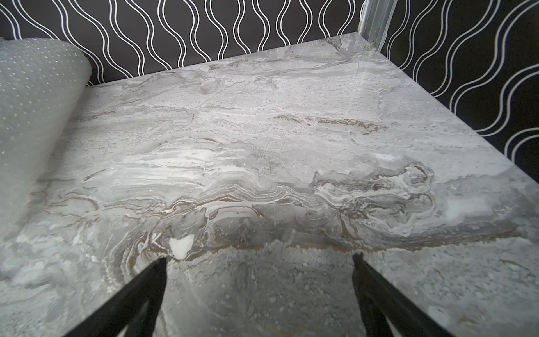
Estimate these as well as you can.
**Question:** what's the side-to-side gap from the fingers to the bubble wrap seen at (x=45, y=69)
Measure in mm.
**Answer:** Left by 298 millimeters.

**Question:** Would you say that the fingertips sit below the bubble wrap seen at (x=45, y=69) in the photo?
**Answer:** Yes.

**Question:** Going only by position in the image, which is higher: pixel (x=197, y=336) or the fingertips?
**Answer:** The fingertips.

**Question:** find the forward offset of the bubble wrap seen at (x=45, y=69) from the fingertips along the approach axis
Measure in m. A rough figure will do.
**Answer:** Roughly 0.22 meters.

